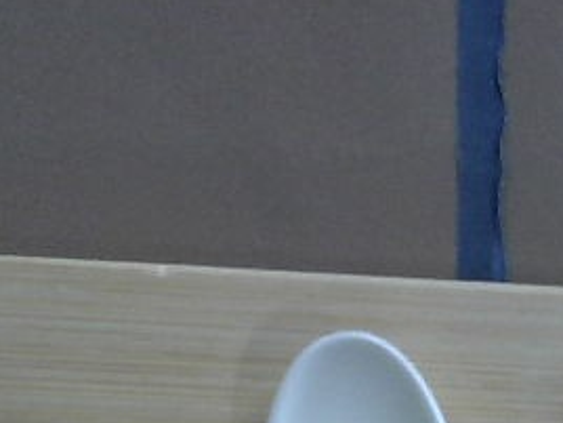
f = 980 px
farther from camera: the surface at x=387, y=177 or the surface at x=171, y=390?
surface at x=387, y=177
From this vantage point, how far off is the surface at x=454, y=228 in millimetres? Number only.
188
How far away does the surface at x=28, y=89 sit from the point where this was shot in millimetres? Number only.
199
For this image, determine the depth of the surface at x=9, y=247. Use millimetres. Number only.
189
